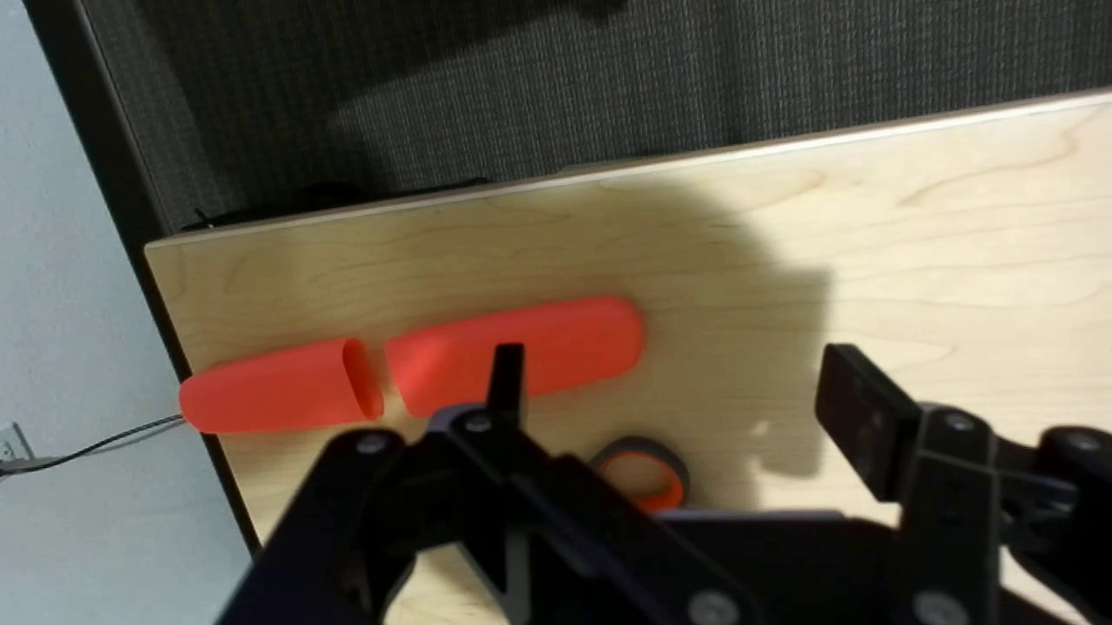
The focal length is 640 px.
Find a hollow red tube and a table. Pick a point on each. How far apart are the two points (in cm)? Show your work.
Hollow red tube: pixel (268, 391), depth ≈ 30.9 cm
Table: pixel (956, 261), depth ≈ 24.6 cm
Gap across the image ≈ 29.9 cm
Depth gap = 30.9 − 24.6 = 6.3 cm
Total distance = √(gap across the image² + depth gap²) = √(29.9² + 6.3²) = 30.6 cm
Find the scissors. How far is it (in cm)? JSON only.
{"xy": [666, 496], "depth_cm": 30.3}
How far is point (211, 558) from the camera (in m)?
1.33
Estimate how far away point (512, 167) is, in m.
1.09
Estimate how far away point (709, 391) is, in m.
0.29
